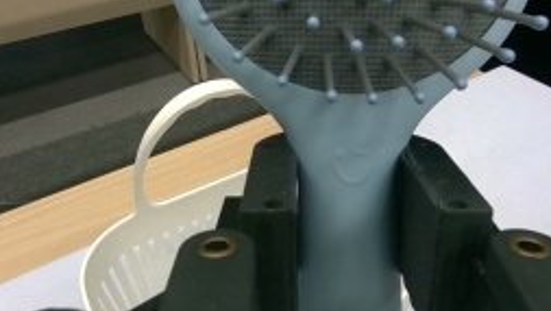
the white slatted basket seen at column 160, row 238 observed depth: 25.7 cm
distance the light blue hairbrush seen at column 356, row 9 to the white slatted basket seen at column 160, row 238: 20.4 cm
the light blue hairbrush seen at column 356, row 9 z distance from camera: 8.0 cm
